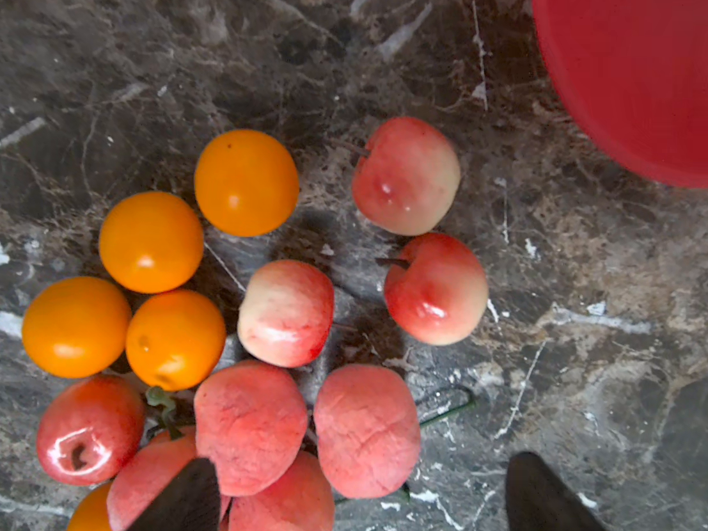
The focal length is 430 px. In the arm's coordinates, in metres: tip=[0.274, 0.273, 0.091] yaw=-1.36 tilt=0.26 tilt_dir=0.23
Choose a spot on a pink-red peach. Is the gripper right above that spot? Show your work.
Pink-red peach: pixel (367, 423)
Where the gripper would land: (366, 325)
Offset right in the image ≈ 0.001 m
Offset up in the image ≈ -0.016 m
Image right, in the arm's axes = (cos(yaw), sin(yaw)) = (cos(-1.36), sin(-1.36)) = (0.209, -0.978)
Image up, in the arm's axes = (-sin(yaw), cos(yaw)) = (0.978, 0.209)
Move = offset right × image right + offset up × image up = 0.001 × (0.209, -0.978) + (-0.016) × (0.978, 0.209) = (-0.015, -0.004) m
Goal = tip + move = (0.274, 0.273) + (-0.015, -0.004) = (0.259, 0.269) m
Length of the move = √((-0.015)² + (-0.004)²) = 0.016 m
Lined up (within 0.02 m)? 0.016 < 0.02, so yes
